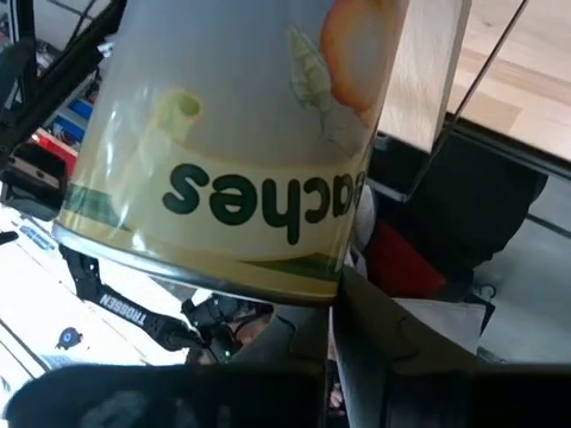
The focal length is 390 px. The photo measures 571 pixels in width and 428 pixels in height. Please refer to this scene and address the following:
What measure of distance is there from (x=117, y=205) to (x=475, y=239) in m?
0.67

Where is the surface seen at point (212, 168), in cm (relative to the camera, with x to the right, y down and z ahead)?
(-1.4, -0.9, 7.5)

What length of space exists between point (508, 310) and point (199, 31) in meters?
2.05

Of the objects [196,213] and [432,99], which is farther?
[432,99]

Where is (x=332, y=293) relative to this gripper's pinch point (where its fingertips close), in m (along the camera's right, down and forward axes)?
(-0.004, -0.002, -0.028)

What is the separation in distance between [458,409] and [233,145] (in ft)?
0.18

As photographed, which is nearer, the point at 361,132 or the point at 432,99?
the point at 361,132

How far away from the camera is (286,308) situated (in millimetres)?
74

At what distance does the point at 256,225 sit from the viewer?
0.251 ft

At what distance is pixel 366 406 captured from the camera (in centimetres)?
7.2

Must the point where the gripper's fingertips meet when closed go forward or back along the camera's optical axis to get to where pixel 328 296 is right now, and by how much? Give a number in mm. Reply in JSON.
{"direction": "back", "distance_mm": 30}

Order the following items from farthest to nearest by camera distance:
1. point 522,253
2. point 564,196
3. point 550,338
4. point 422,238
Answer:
point 550,338 → point 522,253 → point 564,196 → point 422,238

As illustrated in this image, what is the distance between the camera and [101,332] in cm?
233.1

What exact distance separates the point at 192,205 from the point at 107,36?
620mm

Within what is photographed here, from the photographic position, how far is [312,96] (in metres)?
0.08

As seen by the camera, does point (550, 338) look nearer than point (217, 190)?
No

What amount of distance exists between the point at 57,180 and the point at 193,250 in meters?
0.28

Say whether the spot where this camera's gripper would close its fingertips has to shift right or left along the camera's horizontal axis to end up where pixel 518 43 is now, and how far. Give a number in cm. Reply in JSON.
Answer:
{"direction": "right", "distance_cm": 16.7}

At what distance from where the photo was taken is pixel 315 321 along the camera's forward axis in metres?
0.07

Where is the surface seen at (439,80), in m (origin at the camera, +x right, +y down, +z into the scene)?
(0.070, -0.060, 0.172)

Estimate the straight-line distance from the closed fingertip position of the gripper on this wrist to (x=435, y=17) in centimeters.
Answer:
10.8

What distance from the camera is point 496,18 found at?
28.5cm

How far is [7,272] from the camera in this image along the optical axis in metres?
2.42

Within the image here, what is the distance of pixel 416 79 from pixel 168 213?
14.8 centimetres

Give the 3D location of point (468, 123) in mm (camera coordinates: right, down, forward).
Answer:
(197, -98, 408)

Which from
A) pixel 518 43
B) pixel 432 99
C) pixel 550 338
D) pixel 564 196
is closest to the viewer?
pixel 432 99

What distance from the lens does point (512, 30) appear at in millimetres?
286
